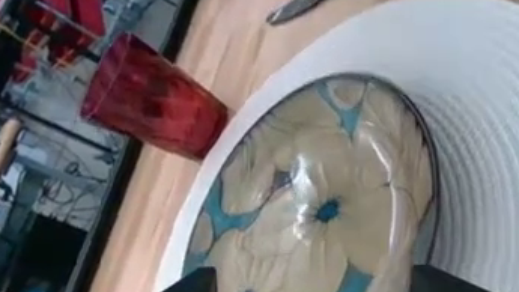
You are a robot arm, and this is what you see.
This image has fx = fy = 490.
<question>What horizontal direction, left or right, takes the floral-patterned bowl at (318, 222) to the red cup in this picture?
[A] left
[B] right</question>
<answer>A</answer>
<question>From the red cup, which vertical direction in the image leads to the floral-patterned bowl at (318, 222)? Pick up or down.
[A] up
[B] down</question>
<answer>B</answer>
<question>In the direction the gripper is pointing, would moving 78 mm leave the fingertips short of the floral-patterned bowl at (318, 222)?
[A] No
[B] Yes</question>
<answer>B</answer>
